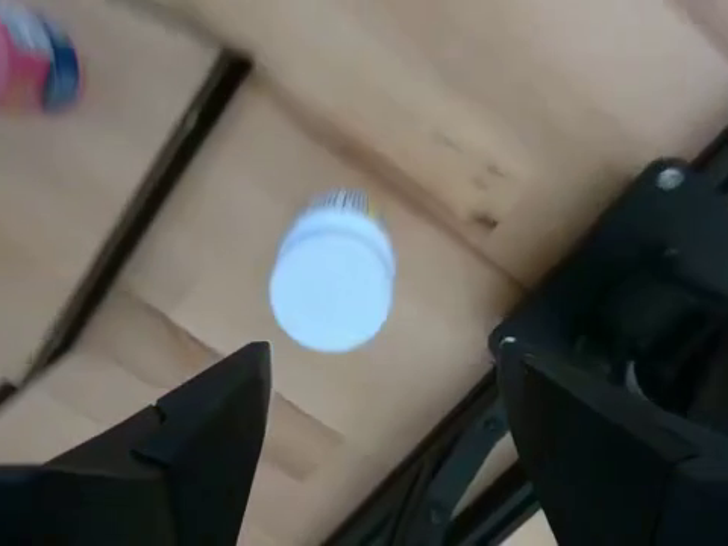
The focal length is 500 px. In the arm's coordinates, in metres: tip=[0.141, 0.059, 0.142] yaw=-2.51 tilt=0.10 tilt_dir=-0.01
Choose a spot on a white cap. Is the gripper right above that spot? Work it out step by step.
White cap: at (332, 279)
Going straight down, the gripper lands at: (389, 269)
Error right in the image ≈ -0.020 m
Error up in the image ≈ -0.002 m
Image right, in the arm's axes = (cos(yaw), sin(yaw)) = (cos(-2.51), sin(-2.51)) = (-0.807, -0.590)
Image up, in the arm's axes = (-sin(yaw), cos(yaw)) = (0.590, -0.807)
Move = error right × image right + error up × image up = -0.020 × (-0.807, -0.590) + (-0.002) × (0.590, -0.807) = (0.015, 0.013) m
Goal = tip + move = (0.141, 0.059) + (0.015, 0.013) = (0.156, 0.072) m
Length of the move = √(0.015² + 0.013²) = 0.01985 m
Lined up (within 0.02 m)? 0.01985 < 0.02, so yes
